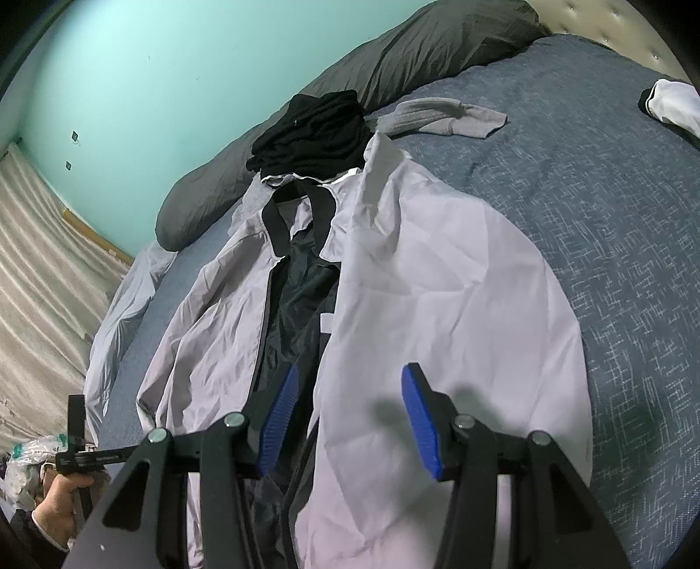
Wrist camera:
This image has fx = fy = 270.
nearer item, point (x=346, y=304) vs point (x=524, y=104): Point (x=346, y=304).
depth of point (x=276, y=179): 0.471m.
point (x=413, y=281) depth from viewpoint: 0.185m.
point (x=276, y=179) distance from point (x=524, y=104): 0.480m.
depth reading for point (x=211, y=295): 0.420m.
